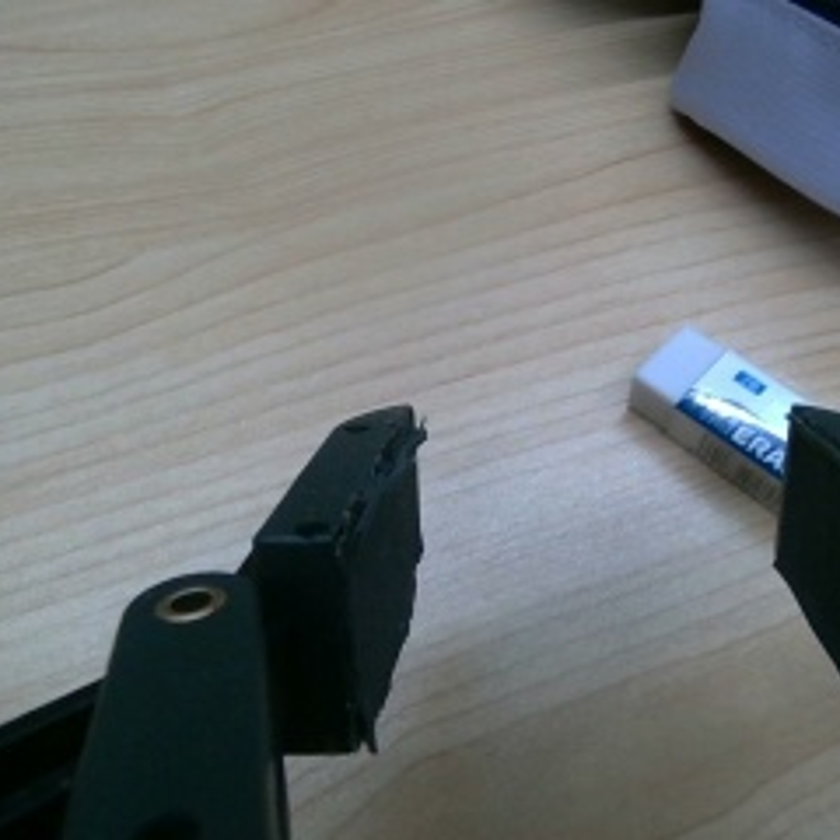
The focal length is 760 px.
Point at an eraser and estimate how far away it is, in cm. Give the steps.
Location: (715, 404)
Endpoints: (697, 453), (759, 368)
Span in the image = sqrt((759 - 697)**2 + (453 - 368)**2) = 105 px
Physical span ~ 1.9 cm
Depth = focal length * physical span / span in the image = 760 * 1.9 / 105 = 13.8 cm
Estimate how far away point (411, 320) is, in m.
0.16
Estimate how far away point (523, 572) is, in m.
0.13
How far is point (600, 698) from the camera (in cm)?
11.9
